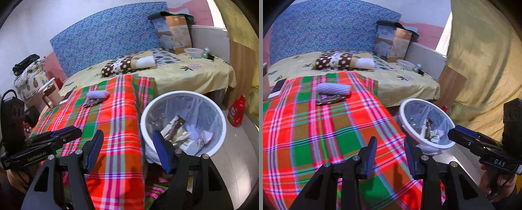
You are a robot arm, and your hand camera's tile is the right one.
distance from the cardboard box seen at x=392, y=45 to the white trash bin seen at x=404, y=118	108.8 centimetres
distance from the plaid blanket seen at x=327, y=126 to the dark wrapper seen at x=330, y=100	8.7 centimetres
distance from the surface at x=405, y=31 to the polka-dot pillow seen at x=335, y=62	92.0 centimetres
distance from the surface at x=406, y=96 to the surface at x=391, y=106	14.9 centimetres
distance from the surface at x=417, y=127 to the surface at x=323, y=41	141.6 centimetres
